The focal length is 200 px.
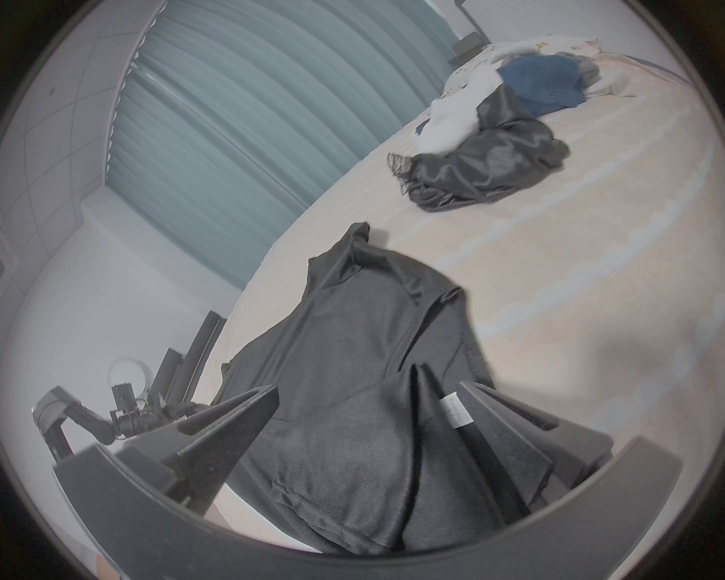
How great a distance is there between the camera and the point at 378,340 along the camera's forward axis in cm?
17.3

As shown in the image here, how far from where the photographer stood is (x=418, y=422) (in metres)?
0.105

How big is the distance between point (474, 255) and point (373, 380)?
13.6 cm

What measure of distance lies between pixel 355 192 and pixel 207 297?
95.79 inches

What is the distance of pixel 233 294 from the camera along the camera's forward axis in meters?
2.310

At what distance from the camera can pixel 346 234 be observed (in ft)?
1.055

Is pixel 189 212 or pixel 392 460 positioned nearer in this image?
pixel 392 460

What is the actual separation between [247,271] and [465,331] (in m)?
2.527

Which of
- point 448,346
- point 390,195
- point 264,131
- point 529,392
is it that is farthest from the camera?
point 264,131

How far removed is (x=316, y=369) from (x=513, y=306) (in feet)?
0.649

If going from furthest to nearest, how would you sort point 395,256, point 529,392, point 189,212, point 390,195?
point 189,212
point 390,195
point 395,256
point 529,392

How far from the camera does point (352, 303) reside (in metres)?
0.233

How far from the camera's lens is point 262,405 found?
0.247 ft

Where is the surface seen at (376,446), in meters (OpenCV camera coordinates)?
(0.009, 0.100, 0.105)

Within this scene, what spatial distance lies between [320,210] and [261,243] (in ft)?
4.433

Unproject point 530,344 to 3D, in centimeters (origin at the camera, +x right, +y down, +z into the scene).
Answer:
(9.8, 3.2, 9.0)

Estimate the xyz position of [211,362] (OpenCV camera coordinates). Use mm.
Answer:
(-682, 327, 720)

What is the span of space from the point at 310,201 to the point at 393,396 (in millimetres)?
1666

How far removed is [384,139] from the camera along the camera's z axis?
1.153 m

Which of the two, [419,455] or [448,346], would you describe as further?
[448,346]

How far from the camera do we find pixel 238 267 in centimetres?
212.9

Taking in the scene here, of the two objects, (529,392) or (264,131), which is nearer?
(529,392)

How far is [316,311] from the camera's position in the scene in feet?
0.906
